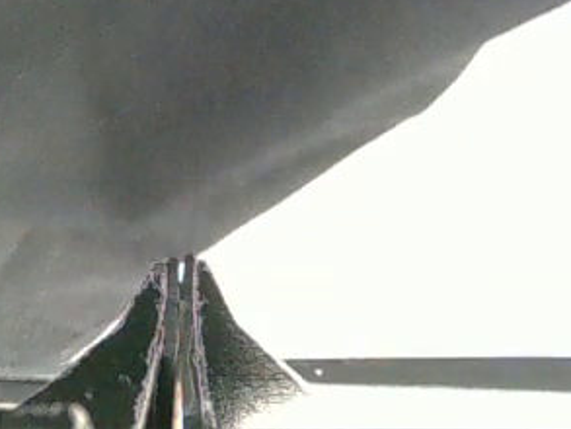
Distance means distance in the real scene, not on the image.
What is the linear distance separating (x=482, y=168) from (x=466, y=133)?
0.013 metres

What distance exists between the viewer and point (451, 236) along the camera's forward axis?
0.584ft

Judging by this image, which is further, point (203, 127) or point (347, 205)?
point (347, 205)

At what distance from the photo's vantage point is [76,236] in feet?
0.516

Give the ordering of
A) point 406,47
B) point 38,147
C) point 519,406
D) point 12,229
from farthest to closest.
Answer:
point 519,406 > point 12,229 > point 38,147 > point 406,47

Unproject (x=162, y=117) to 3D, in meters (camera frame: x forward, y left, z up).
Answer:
(0.128, 0.021, 0.016)

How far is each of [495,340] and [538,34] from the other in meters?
0.139

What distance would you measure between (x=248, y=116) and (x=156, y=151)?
0.020 meters

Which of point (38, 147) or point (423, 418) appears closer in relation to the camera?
point (38, 147)

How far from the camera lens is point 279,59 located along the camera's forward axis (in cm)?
11.5

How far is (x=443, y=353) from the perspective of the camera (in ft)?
0.820

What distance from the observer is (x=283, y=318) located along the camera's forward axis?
0.751ft

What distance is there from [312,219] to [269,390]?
8.8cm

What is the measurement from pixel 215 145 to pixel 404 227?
2.31 inches

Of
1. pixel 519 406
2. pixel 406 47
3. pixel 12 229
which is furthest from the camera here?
pixel 519 406

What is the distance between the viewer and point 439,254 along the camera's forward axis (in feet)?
0.613

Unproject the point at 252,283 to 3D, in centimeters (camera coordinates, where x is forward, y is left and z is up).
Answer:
(20.7, 0.9, -1.8)

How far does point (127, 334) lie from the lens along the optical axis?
10.4 cm

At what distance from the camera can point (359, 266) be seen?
194mm

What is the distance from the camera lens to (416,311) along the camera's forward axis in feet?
0.721

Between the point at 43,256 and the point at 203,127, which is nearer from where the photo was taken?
the point at 203,127

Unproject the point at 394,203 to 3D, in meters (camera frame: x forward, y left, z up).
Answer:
(0.165, -0.022, 0.002)

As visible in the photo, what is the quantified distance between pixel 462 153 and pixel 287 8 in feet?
0.177
